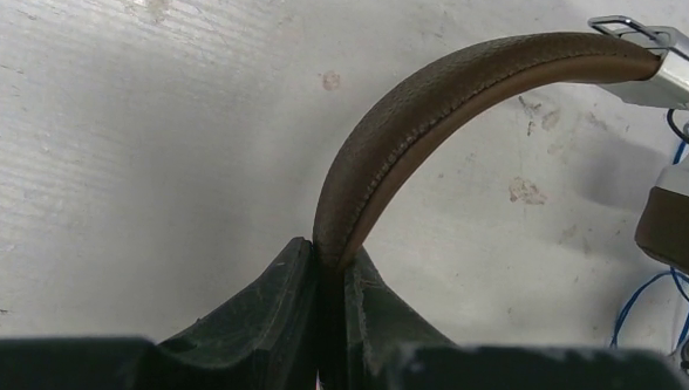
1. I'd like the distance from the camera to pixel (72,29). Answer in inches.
6
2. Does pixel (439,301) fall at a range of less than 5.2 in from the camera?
no
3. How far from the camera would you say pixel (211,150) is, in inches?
6
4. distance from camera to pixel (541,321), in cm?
24
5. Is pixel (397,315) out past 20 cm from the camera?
no
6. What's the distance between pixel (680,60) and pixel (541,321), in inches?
6
